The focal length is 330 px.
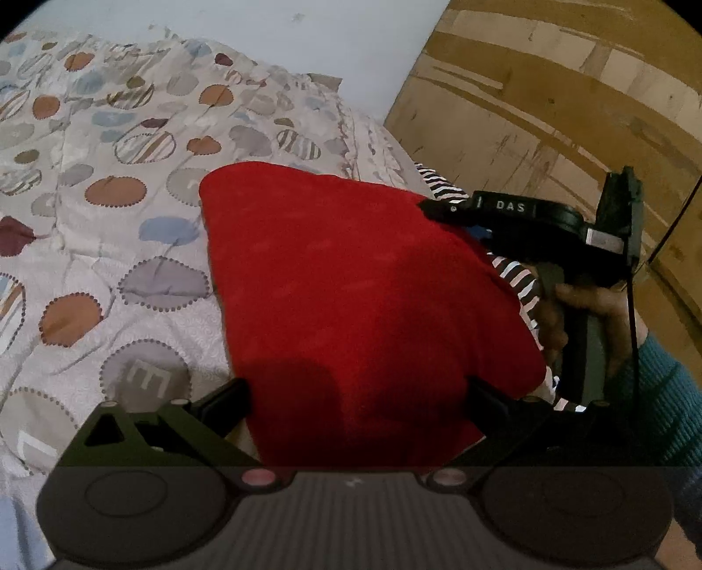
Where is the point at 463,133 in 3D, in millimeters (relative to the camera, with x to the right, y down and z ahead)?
(394, -622, 1020)

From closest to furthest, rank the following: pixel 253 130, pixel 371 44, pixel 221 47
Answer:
pixel 253 130, pixel 221 47, pixel 371 44

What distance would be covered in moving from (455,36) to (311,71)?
2.186 feet

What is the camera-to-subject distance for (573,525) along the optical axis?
0.036 m

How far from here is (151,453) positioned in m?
0.061

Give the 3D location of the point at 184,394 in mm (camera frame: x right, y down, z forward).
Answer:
(-99, 52, 165)

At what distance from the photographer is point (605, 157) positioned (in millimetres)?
585

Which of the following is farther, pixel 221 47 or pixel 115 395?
pixel 221 47

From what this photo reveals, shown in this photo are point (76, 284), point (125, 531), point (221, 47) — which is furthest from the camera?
point (221, 47)

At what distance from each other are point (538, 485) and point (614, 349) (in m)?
0.217

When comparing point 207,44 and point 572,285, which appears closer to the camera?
point 572,285

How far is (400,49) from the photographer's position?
3.889 ft

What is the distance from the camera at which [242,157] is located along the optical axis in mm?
369

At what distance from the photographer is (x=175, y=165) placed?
296mm

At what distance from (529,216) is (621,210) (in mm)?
78

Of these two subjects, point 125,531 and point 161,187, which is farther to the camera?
point 161,187

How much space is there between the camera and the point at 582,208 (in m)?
0.664

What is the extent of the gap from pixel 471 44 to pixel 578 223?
1284 mm

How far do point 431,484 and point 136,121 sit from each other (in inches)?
19.76

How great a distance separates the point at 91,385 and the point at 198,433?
12.0cm

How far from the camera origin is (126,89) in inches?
13.59

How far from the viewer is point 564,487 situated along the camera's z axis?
0.047m

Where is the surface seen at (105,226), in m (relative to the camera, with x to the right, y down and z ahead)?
(-0.203, -0.064, 0.203)
